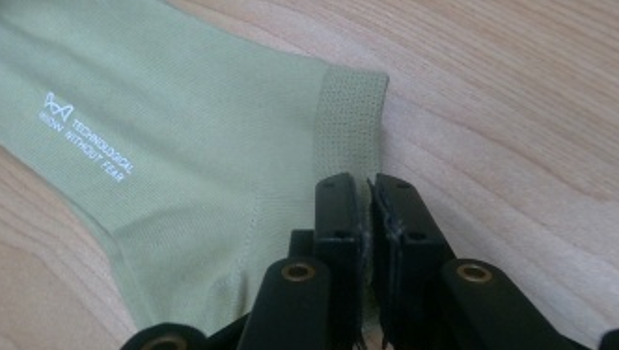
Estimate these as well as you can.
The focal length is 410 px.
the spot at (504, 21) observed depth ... 13.6 cm
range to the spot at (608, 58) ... 12.6 cm
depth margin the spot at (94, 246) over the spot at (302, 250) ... 4.7 cm
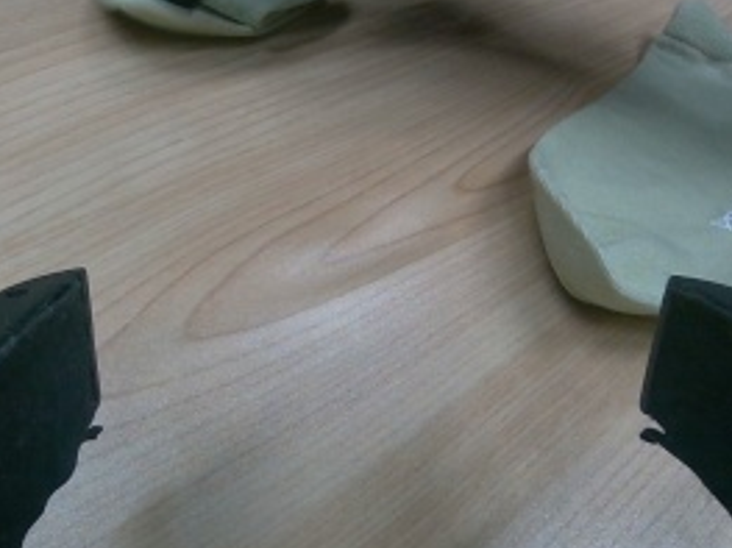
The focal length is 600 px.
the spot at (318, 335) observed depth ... 13.6 cm
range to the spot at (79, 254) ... 13.7 cm
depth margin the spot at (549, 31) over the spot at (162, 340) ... 11.8 cm
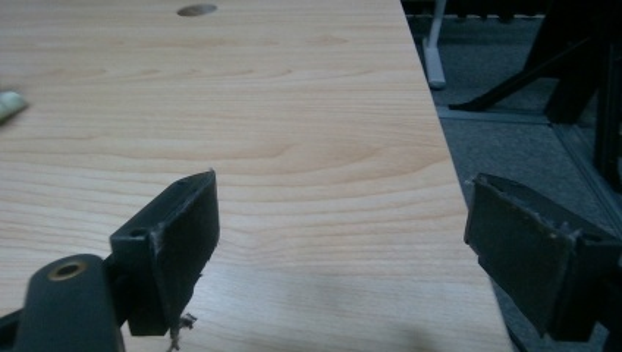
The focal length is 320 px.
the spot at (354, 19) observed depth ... 34.1 cm
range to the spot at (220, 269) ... 13.9 cm
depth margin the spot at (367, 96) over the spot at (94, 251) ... 8.5 cm
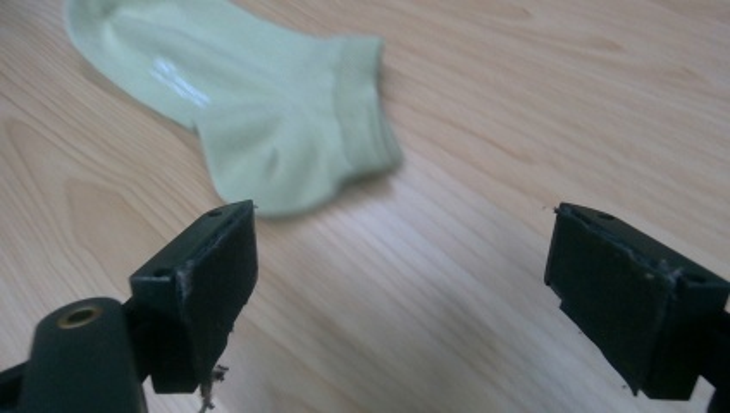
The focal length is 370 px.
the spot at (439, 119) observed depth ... 17.0 cm
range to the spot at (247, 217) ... 9.2 cm
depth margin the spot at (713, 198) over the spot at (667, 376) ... 7.7 cm
